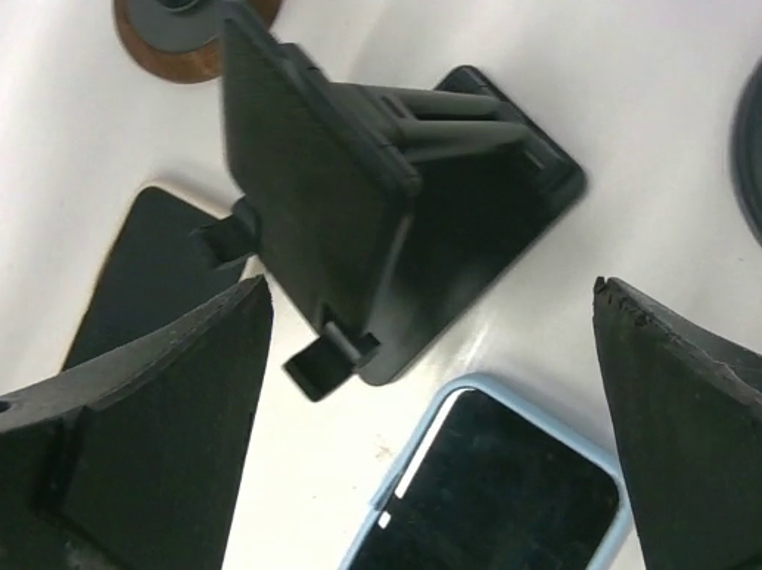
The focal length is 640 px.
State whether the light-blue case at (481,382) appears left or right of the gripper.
right

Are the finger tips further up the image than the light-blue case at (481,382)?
yes

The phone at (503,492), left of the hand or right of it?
right

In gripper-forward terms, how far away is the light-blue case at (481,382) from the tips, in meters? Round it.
0.02

